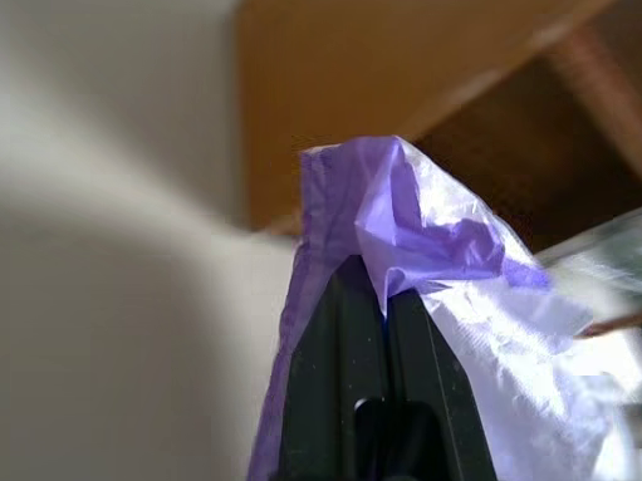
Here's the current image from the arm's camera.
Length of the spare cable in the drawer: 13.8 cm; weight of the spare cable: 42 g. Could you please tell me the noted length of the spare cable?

It's 13.8 cm.

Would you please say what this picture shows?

A black gripper is holding a crumpled purple and silvery-white wrapper, with a blurry brown object and a pale surface behind it.

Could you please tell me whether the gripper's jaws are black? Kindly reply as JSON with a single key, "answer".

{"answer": "yes"}

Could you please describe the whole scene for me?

In the foreground, dark gripper jaws hold a crinkled piece of wrapping that is purple on one side and shiny whitish on the other. Behind it, out of focus, are a brown, box-like shape at the top and a pale, softly shadowed surface on the left. Some blurry, pale and reddish-brown shapes can be seen at the right edge.

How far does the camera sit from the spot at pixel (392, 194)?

10.2 cm

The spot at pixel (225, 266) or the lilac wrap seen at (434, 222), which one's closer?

The lilac wrap seen at (434, 222)

